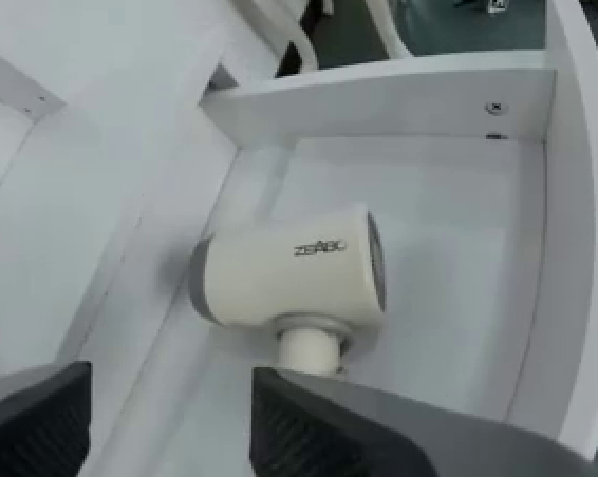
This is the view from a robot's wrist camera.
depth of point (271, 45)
Maybe 1.138 m.
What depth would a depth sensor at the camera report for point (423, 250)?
Around 0.217 m.
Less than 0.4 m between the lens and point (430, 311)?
Yes
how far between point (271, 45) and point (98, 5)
~0.708 m
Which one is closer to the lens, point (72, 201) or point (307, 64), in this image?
That's point (72, 201).
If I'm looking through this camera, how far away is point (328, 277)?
I'd say 0.165 m.
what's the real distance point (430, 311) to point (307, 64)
1.233 m or so.
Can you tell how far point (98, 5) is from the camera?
Somewhere near 0.562 m.
